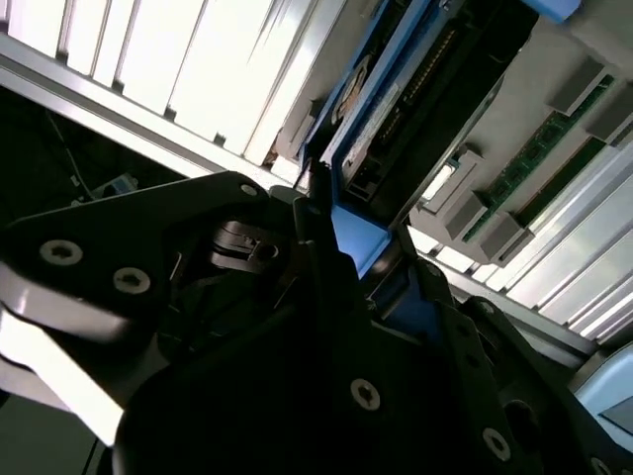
Is the distance from the camera to the disk at pixel 424,88 greater than the distance to point 521,209? Answer yes or no. no
Next: point 68,155 or point 543,174, which is closer to the camera? point 543,174
Need to know the nearer one: point 458,173 or point 130,157. point 458,173
What's the distance to point 505,208 from the camera position, in cm? 30.1 centimetres
camera to point 613,405 distance pls
Measure in cm. 36.7 centimetres
From point 543,174, how far is the disk at pixel 424,88, in cm? 21.4 centimetres
What is the Euclidean distance between point 521,209 and point 458,173, in cm? 6.5 centimetres
